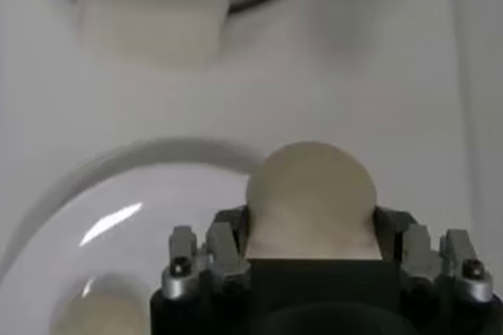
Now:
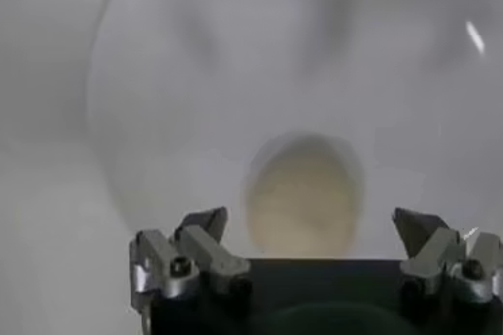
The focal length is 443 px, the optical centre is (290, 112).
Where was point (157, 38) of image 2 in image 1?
[36, 319]
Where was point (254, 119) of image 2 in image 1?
out of view
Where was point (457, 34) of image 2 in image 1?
hidden
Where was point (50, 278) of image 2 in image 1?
out of view
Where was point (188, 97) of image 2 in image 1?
out of view
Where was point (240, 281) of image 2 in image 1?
on the gripper
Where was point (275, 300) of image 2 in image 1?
on the gripper
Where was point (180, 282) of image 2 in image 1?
on the gripper
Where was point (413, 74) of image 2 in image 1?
hidden
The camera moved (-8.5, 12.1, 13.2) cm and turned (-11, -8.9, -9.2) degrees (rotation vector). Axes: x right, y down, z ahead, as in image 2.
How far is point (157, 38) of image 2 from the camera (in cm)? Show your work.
Same point in image 1: (36, 319)
Lens distortion: small
Corrected for the turn = (36, 319) rotated by (11, 8.9, 9.2) degrees = (113, 180)
Disparity in y = 180 - 38 = 142 px
Pixels from centre = 180 - 112 = 68 px
Depth = (focal length × move down - pixels from centre × move ahead) / disparity = (443 × 12.1 - 68 × 13.2) / 142 = (5360.3 - 897.6) / 142 = 4462.7 / 142 = 31.4 cm
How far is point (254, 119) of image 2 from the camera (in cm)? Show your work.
Same point in image 1: out of view, so can't triangulate
Estimated depth ≈ 32.8 cm
